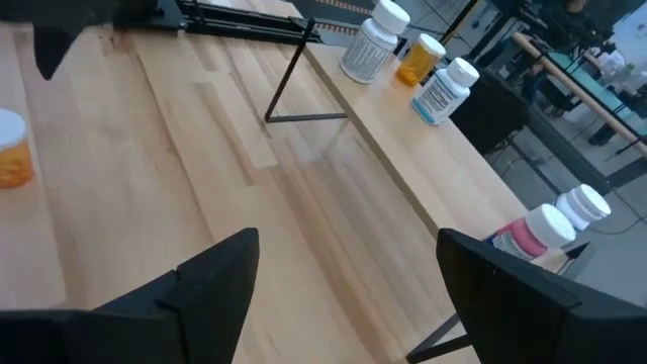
If each object's y is its pixel distance from the top edge of the image, which is nearer zero, the pink bottle near column 540, row 232 or the orange bottle near column 16, row 168?
Answer:
the orange bottle
Imagine a barrier running down the right edge of the frame. Which would be nearer to it sideways, the pink bottle near column 540, row 232 or the orange bottle near column 16, row 168?
Answer:
the pink bottle
Reading the image from its top edge downward, does the pink bottle near column 540, row 232 come after the orange bottle near column 16, row 168?
Answer:
yes
To make the pink bottle near column 540, row 232's bounding box enclose the orange bottle near column 16, row 168 as well, do you extend it on the left or right side?
Answer:
left
